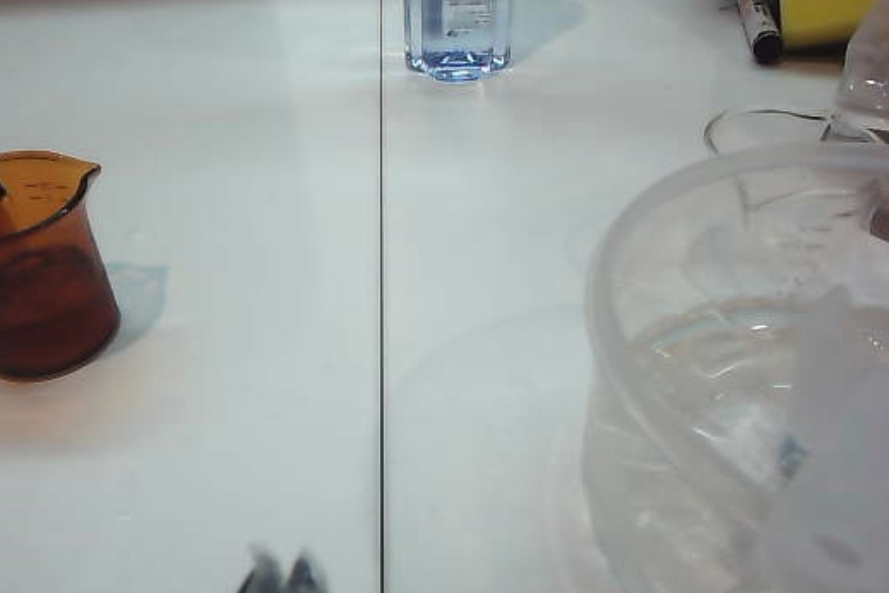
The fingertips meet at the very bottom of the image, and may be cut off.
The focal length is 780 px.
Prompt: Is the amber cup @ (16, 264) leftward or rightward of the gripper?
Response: Left

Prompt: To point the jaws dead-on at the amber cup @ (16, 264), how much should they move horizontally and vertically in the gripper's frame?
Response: Left: 10.4cm, down: 4.8cm

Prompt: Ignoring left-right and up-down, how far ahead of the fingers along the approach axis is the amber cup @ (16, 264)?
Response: 15.0cm

